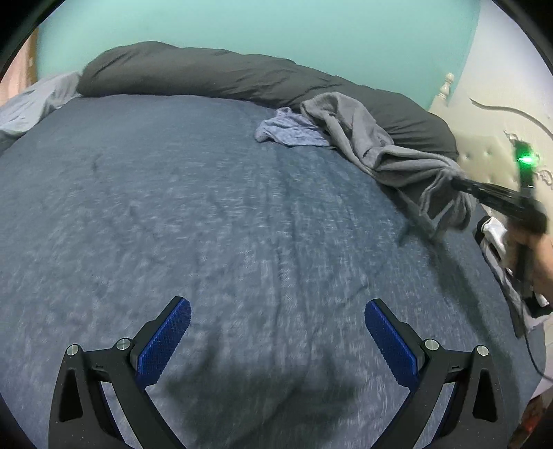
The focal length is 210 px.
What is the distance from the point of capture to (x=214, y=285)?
0.212 m

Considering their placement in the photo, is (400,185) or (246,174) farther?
(400,185)

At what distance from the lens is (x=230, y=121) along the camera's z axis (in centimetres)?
48.6

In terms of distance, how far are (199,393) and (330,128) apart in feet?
2.047

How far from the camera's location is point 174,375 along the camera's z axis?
145 mm

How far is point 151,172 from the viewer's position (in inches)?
11.40

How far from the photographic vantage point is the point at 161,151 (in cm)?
33.3

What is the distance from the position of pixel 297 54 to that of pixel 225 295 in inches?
40.92

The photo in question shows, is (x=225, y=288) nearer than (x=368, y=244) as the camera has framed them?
Yes

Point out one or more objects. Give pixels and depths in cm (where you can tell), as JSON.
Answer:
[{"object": "long dark grey pillow roll", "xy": [207, 69], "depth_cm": 51.4}, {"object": "light blue garment", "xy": [290, 130], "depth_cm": 52.3}, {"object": "pale sheet", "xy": [31, 100]}, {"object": "bare bedspread", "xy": [173, 207], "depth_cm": 25.8}]

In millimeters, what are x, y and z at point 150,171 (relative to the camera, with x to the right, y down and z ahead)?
(-210, -109, 290)

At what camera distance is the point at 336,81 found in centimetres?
68.1

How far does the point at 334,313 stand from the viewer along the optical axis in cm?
23.0

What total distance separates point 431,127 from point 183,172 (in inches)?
39.05

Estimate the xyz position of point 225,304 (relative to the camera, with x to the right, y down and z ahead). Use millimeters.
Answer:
(-54, 65, 202)

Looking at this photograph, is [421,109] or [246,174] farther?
[421,109]

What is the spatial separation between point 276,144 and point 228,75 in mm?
363

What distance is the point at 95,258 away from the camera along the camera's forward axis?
0.581 ft
